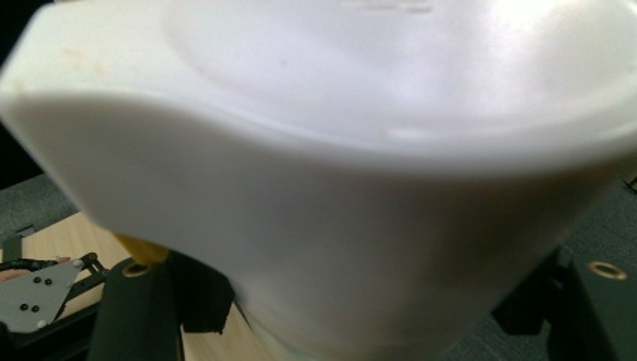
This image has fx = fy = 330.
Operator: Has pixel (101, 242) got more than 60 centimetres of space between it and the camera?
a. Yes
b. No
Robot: b.
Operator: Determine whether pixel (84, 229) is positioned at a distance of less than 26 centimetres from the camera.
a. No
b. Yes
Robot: a.
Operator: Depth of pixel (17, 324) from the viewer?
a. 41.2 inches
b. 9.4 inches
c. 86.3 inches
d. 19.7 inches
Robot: b.
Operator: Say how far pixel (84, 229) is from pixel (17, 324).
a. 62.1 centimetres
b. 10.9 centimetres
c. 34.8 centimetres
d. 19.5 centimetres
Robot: d.
